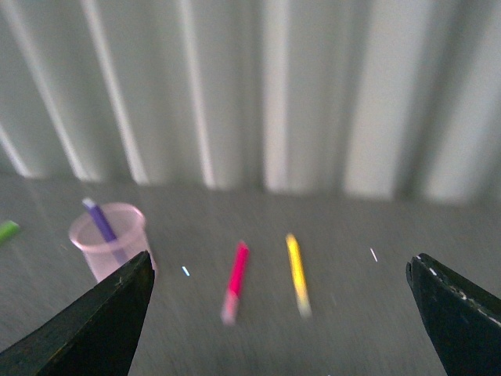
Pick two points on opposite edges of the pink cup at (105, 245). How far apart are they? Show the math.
Real size ≈ 7.8 cm
Opposite edges: (82, 251), (146, 236)
Size in the image = √((146 − 82)² + (251 − 236)²) = 66 px
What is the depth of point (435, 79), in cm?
51.9
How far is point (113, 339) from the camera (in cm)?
7.7
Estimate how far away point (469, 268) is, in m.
0.455
